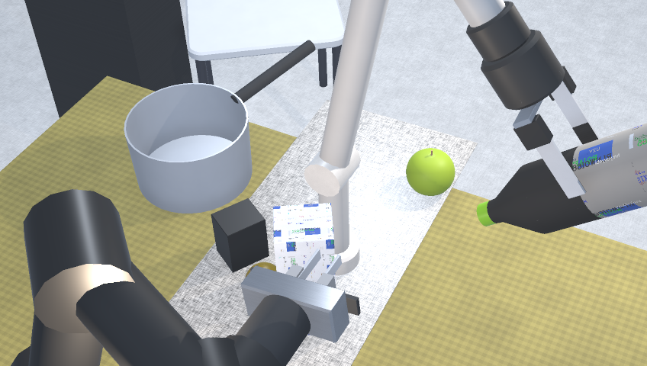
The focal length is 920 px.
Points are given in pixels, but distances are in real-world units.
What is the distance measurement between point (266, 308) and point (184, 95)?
69.6 cm

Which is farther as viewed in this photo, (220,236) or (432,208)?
(432,208)

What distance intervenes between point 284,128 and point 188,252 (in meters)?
1.567

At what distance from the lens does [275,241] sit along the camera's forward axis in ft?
3.867

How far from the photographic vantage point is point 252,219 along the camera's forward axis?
1.370 meters

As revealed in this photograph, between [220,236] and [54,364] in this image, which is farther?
[220,236]

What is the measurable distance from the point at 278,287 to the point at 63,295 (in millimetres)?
228

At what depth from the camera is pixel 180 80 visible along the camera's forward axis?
2689 millimetres

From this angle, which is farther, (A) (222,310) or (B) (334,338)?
(A) (222,310)

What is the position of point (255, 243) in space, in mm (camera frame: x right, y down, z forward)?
(-103, 91, 1389)

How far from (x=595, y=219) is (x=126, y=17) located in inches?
63.45

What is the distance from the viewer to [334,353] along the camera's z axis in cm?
129.0

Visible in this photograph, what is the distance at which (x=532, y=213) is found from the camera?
42.52 inches

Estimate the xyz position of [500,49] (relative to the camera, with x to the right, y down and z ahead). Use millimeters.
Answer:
(189, -142, 987)

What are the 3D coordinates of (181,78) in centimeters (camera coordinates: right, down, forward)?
(-41.3, -30.4, 269.4)

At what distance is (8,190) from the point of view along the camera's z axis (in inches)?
61.16

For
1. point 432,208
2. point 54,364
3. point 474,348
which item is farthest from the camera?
point 432,208

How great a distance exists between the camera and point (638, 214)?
104.36 inches

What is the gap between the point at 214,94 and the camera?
61.68 inches

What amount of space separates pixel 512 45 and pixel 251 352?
0.422 meters

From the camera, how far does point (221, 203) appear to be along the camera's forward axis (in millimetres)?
1505

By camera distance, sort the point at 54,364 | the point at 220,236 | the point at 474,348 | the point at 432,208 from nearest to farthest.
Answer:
1. the point at 54,364
2. the point at 474,348
3. the point at 220,236
4. the point at 432,208

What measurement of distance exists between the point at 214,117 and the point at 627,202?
0.798m
